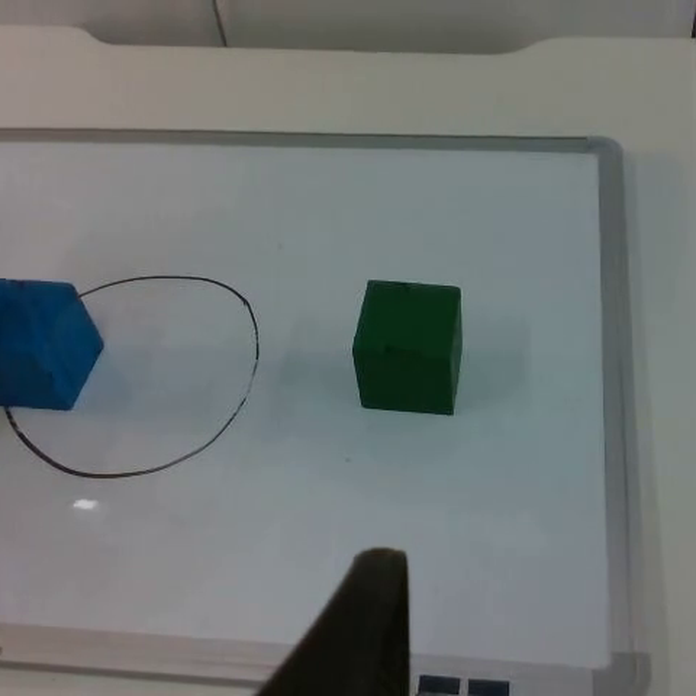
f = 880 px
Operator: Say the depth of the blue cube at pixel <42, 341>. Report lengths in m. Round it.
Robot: It's about 0.45 m away.
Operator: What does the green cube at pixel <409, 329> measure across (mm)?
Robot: Probably around 53 mm.
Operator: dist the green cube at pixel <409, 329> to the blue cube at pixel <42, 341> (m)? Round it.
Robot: Just about 0.19 m.
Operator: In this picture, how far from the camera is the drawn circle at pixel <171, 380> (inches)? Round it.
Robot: I'd estimate 19 in.
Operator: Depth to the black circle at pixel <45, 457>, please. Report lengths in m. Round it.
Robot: Maybe 0.47 m.
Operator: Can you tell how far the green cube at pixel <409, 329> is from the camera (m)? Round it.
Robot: 0.44 m, roughly.
